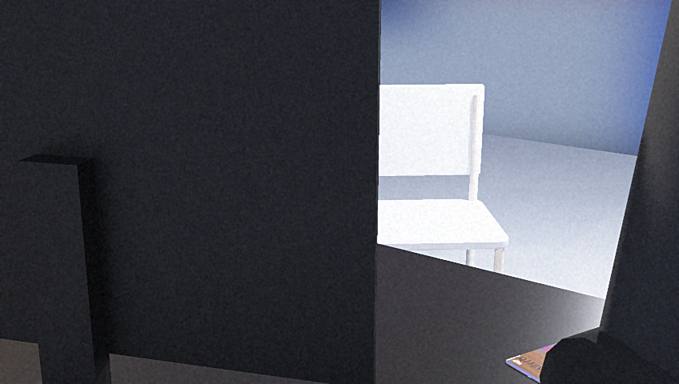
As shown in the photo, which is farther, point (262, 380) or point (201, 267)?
point (262, 380)

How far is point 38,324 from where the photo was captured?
0.74 metres

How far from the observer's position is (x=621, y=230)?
23.22 inches

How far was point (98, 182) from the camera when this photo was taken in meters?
0.72

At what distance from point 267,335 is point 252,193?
126 mm

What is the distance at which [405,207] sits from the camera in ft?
9.08

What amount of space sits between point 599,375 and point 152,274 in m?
0.38

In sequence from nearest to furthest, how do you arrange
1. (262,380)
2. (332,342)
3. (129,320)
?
(332,342) → (129,320) → (262,380)

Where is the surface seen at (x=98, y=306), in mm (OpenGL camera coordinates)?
(-211, -100, -741)

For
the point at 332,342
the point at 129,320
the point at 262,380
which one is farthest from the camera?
the point at 262,380

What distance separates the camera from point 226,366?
0.74 meters

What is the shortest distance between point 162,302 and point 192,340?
43mm

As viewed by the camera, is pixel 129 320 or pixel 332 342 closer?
pixel 332 342

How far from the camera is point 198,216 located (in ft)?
2.31

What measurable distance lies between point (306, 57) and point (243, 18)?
0.187ft

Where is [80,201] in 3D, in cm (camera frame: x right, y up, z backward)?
(-21.4, -0.8, -69.9)

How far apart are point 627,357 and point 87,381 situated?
1.495ft

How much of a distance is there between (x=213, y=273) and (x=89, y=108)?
17.2 cm

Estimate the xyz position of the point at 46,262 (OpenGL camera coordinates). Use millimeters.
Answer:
(-252, -61, -725)

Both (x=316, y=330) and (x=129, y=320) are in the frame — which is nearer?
(x=316, y=330)

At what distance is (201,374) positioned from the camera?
0.93 meters

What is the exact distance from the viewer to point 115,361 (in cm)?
95.7

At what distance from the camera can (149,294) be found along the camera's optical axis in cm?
73.7
